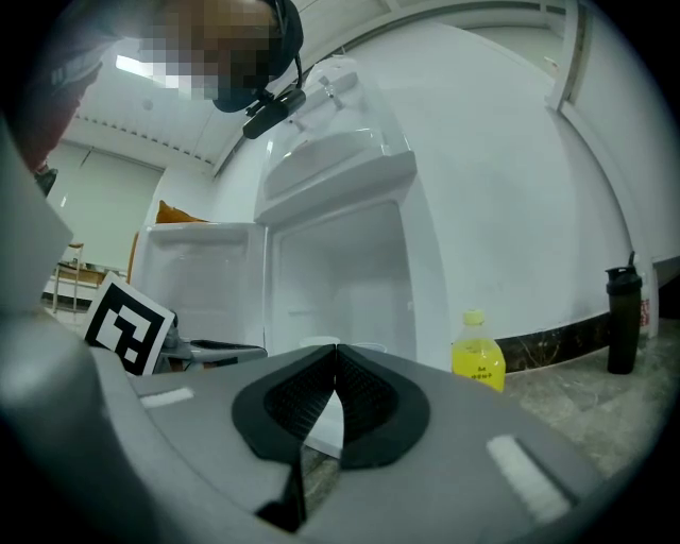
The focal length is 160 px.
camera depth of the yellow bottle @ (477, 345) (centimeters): 16.1
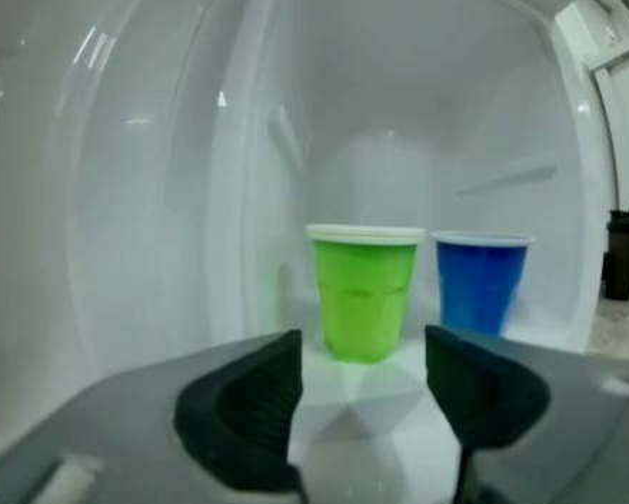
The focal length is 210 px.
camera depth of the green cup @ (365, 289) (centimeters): 10.9
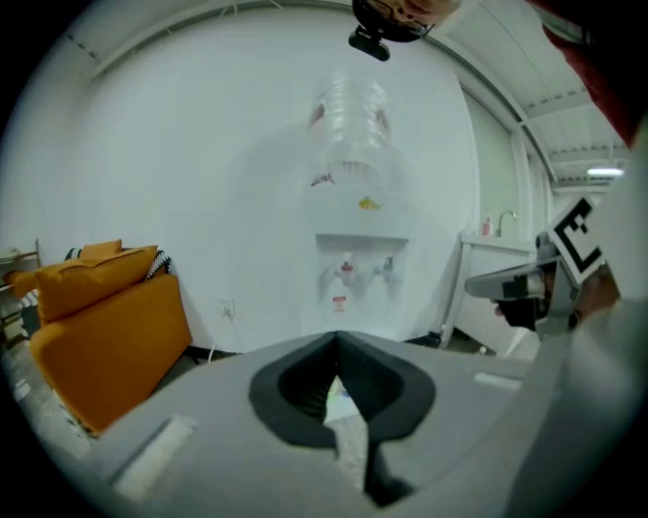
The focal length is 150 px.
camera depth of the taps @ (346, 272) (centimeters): 35.5
